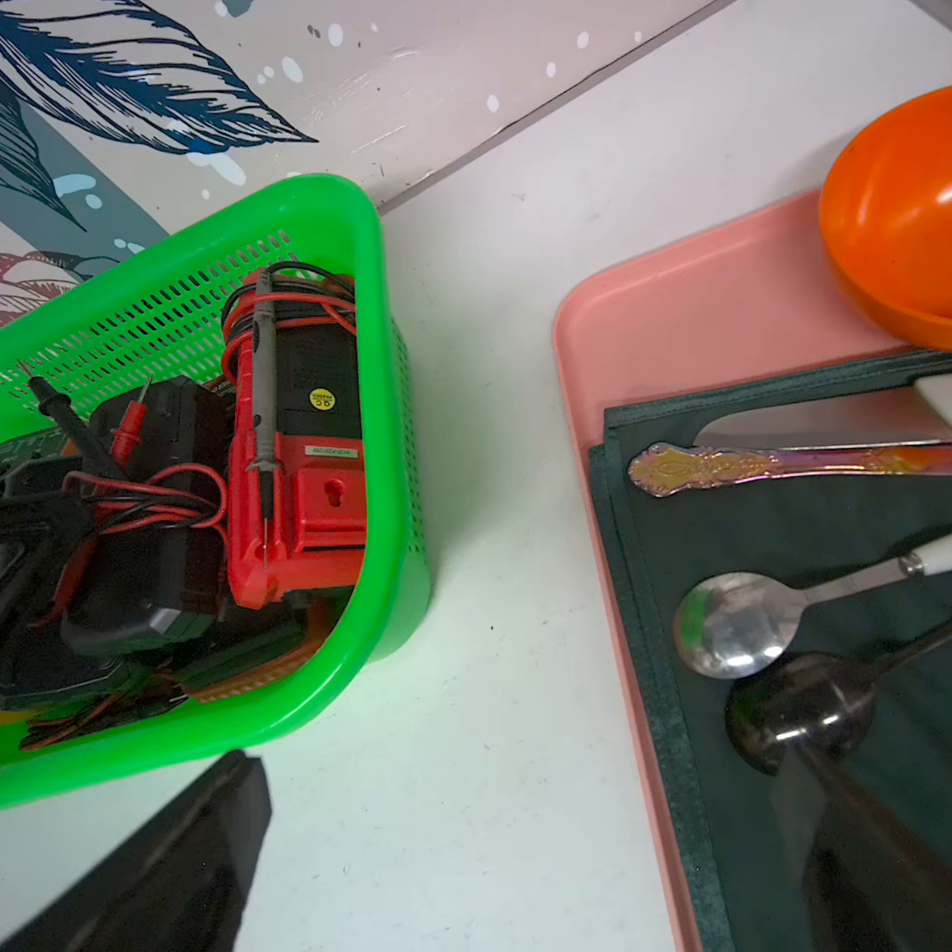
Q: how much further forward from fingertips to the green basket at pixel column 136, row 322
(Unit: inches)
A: 10.9 inches.
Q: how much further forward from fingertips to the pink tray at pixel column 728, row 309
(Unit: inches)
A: 9.0 inches.
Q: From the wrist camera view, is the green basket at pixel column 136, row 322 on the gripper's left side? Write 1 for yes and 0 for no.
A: 1
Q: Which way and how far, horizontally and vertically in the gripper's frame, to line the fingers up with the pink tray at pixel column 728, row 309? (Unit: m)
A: Right: 0.110 metres, up: 0.033 metres.
